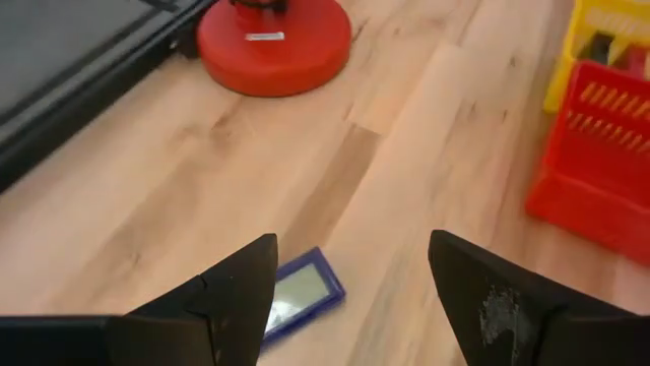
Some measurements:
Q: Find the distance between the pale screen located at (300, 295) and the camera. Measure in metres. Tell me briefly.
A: The distance from the camera to the pale screen located at (300, 295) is 0.191 m.
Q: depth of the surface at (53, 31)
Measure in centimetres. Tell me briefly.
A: The estimated depth of the surface at (53, 31) from the camera is 34.0 cm.
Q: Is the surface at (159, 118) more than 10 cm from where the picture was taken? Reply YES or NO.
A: YES
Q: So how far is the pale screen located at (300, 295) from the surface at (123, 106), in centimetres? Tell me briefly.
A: From the pale screen located at (300, 295) to the surface at (123, 106) it is 23.4 cm.
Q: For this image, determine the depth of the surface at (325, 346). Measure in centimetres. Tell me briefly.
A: The distance from the camera to the surface at (325, 346) is 18.7 cm.
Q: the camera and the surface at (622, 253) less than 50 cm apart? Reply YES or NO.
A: YES
